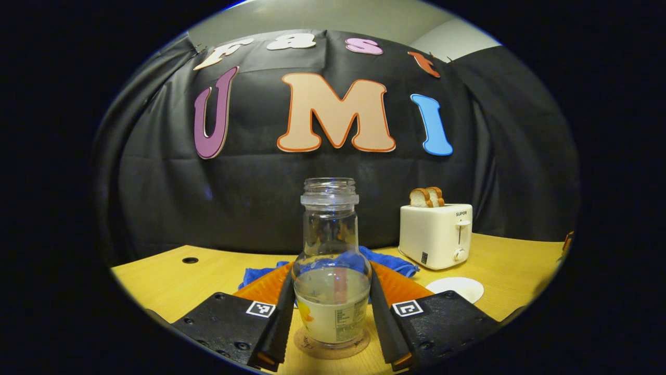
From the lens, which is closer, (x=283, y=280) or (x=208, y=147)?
(x=283, y=280)

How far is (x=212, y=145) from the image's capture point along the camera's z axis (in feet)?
1.28

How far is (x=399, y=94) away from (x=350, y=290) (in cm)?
66.7

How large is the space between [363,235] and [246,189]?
37.2cm

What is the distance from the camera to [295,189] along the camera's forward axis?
1.475 feet

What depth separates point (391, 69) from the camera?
1.634ft

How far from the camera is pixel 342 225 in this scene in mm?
100

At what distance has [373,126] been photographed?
461 mm

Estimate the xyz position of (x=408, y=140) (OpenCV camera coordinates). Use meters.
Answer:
(0.253, -0.189, 0.489)

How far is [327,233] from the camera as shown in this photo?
0.10 metres

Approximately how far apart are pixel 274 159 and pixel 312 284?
0.41 metres

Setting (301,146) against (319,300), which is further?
(301,146)

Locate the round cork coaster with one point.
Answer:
(332, 353)

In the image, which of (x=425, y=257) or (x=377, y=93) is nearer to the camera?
(x=425, y=257)

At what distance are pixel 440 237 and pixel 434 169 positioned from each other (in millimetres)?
325

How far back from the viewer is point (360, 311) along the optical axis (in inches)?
3.70

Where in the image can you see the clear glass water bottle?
(332, 271)

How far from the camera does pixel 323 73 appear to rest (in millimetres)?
448

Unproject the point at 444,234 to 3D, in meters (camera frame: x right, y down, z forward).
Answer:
(0.228, 0.102, 0.272)
